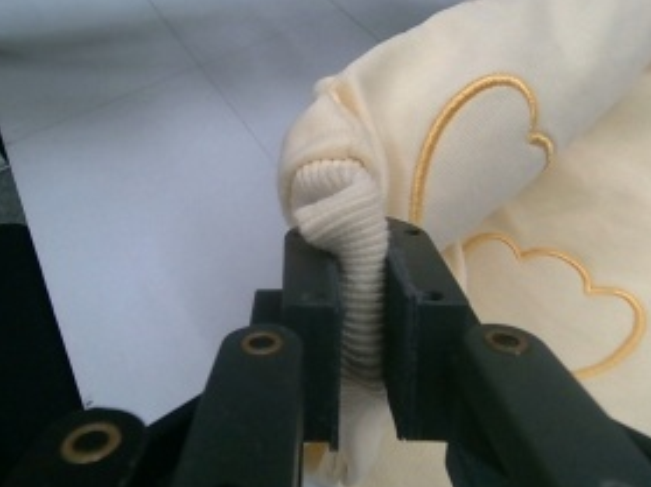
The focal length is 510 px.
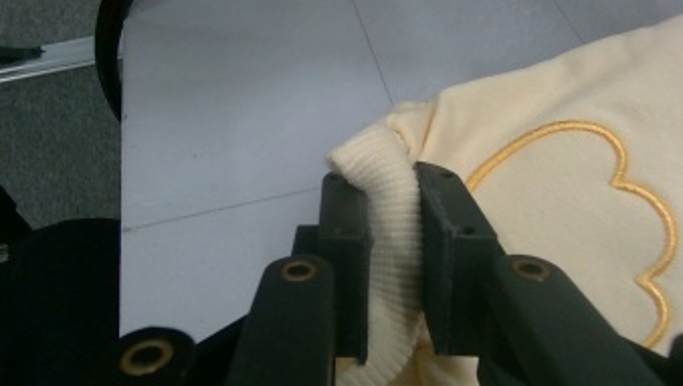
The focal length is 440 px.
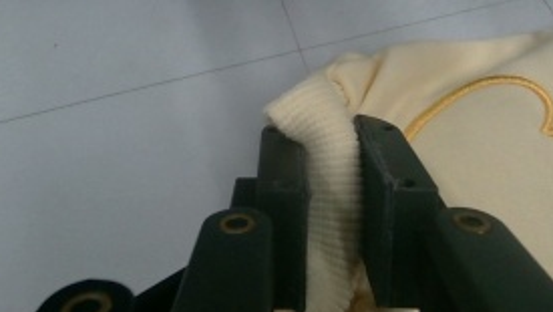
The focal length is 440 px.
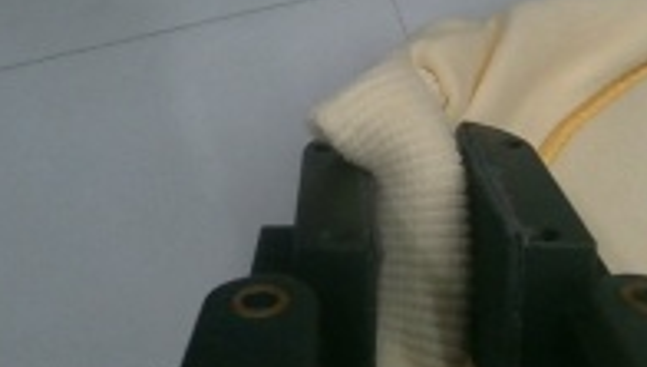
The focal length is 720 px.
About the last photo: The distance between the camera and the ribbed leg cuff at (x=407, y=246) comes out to 9 centimetres.
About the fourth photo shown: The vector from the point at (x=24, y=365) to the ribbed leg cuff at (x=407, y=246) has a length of 7 centimetres.
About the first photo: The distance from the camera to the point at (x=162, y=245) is 21 centimetres.
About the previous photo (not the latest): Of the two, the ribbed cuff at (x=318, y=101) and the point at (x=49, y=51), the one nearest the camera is the ribbed cuff at (x=318, y=101).
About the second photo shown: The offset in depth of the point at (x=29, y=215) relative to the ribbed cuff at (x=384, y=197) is 77 centimetres.
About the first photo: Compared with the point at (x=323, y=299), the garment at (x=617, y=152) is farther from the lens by 14 centimetres.
